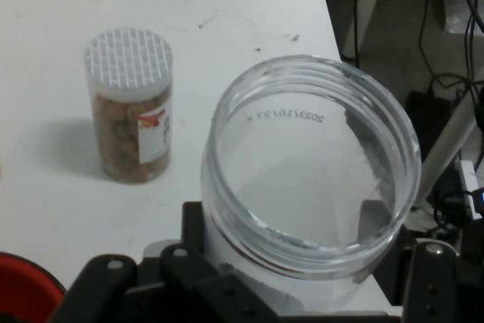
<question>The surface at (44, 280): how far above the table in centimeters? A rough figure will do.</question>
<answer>6 cm</answer>
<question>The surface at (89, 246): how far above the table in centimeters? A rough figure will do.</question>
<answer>0 cm</answer>
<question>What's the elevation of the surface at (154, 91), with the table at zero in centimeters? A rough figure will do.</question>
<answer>11 cm</answer>
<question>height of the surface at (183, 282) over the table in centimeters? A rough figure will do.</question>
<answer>26 cm</answer>
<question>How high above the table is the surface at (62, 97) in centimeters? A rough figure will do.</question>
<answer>0 cm</answer>
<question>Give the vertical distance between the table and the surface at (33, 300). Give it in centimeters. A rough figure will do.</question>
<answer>4 cm</answer>
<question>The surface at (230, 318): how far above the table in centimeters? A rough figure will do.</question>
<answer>28 cm</answer>
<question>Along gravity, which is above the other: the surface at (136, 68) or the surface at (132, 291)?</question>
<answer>The surface at (132, 291)</answer>
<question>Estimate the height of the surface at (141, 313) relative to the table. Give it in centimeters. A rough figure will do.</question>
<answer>25 cm</answer>
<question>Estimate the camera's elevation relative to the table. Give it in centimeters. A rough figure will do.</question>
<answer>38 cm</answer>
